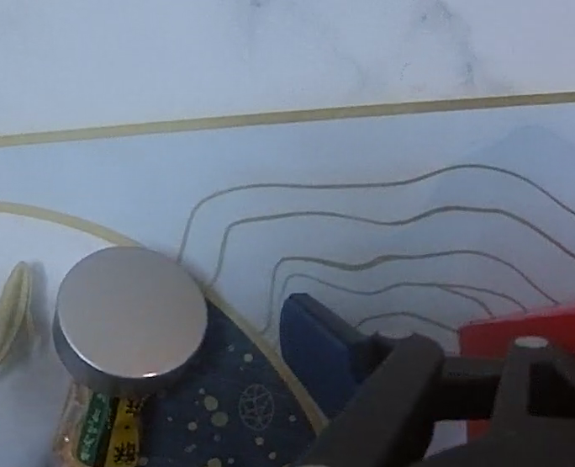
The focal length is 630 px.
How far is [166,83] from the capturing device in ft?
0.64

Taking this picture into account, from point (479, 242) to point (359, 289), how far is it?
1.66 inches

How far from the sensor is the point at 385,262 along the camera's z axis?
19.2cm

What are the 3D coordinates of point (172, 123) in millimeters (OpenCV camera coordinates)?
(-36, -35, 193)

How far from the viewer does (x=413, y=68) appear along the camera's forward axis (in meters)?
0.20

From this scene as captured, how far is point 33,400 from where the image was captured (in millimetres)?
176

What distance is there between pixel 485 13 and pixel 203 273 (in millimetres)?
134

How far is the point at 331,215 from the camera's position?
19.3cm

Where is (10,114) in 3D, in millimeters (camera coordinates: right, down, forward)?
(-91, -39, 189)

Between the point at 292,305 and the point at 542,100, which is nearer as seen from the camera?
the point at 292,305

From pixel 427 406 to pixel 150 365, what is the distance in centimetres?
8.7

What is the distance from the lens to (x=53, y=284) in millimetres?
182

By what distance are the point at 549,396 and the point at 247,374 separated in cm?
10.7

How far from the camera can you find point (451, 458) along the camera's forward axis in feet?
0.22

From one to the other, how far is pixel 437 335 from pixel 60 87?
0.14 m

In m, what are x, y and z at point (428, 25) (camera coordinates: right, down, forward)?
(0.051, -0.069, 0.206)

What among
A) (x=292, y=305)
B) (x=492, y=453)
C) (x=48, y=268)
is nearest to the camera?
(x=492, y=453)

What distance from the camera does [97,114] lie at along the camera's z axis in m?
0.19

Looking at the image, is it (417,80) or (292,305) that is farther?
(417,80)

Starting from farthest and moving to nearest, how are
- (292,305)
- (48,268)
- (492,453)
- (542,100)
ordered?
(542,100)
(48,268)
(292,305)
(492,453)

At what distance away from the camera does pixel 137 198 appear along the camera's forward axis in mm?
188

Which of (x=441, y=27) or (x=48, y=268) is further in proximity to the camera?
(x=441, y=27)

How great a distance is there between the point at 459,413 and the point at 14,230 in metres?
0.15
